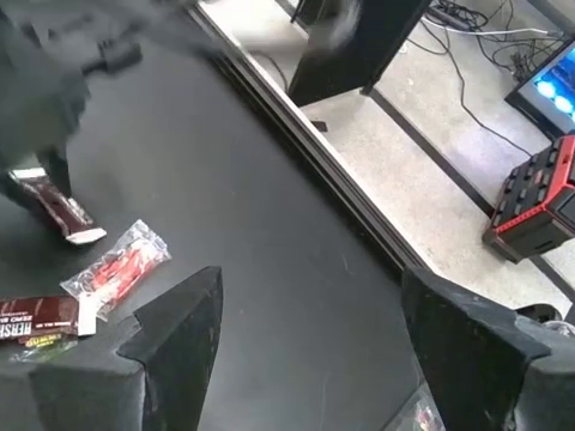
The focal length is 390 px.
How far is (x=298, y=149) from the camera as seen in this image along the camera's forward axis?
0.393m

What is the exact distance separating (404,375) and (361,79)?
1.594 meters

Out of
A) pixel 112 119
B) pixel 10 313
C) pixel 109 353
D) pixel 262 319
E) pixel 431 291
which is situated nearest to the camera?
pixel 109 353

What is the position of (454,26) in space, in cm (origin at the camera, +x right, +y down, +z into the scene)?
(107.0, -121.1, 252.0)

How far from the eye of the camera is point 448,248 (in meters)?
1.555

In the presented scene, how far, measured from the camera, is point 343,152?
1.606 metres

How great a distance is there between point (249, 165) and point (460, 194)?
5.223 ft

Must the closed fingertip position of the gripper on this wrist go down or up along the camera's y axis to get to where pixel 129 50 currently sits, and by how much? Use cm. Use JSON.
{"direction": "up", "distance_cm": 11.8}

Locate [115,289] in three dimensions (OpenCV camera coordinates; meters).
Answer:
(-0.118, 0.051, 0.265)

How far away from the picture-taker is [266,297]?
1.023 ft

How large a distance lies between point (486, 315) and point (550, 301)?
188.2 centimetres

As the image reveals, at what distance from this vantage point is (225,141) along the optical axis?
373 mm

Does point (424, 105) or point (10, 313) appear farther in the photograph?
point (424, 105)

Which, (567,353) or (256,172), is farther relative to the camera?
(256,172)

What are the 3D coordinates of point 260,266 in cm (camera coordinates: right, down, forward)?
(-2.2, 4.2, 32.3)

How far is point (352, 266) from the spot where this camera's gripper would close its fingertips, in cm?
25.3

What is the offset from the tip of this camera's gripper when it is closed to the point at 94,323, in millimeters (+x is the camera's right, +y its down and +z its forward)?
(-135, 53, 142)

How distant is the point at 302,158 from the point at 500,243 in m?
1.459

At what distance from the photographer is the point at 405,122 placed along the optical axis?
1.869 metres

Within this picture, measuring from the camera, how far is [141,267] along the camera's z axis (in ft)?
0.927

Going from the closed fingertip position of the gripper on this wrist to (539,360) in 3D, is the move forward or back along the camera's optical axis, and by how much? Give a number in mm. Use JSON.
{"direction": "back", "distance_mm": 49}

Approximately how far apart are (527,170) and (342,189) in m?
1.679

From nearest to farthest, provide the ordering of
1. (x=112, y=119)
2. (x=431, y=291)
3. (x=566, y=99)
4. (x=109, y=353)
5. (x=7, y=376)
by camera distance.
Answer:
(x=7, y=376) → (x=109, y=353) → (x=431, y=291) → (x=112, y=119) → (x=566, y=99)

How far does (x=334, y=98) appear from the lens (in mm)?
1750

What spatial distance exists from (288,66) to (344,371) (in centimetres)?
165.7

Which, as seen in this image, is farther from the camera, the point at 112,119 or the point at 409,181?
the point at 409,181

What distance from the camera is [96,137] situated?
326 millimetres
